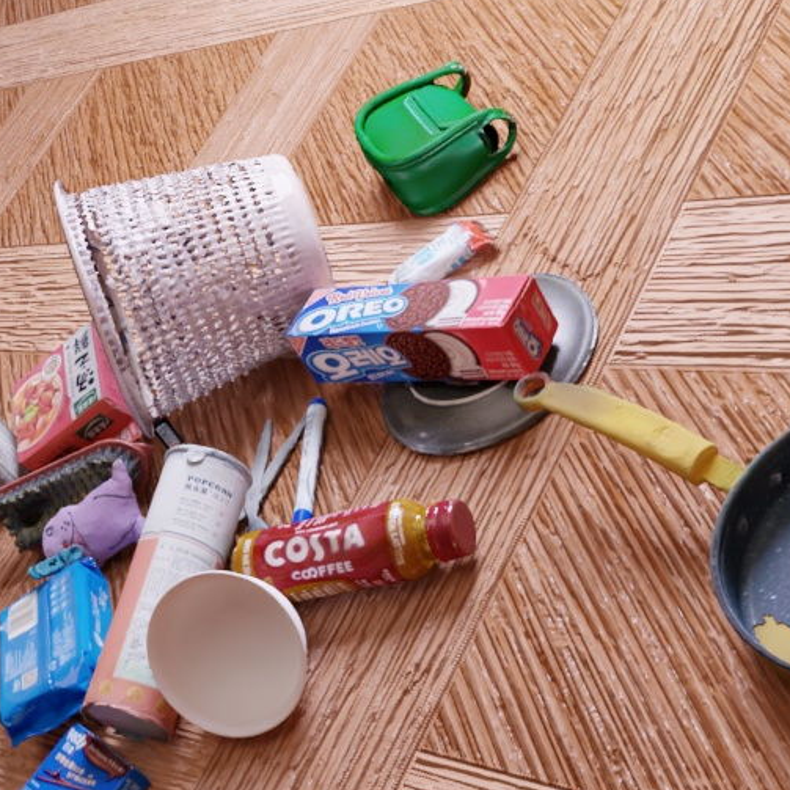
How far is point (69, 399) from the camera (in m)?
1.292
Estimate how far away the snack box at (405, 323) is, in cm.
107.7
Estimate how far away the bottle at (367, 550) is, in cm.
100.8
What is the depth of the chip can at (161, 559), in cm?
106.7
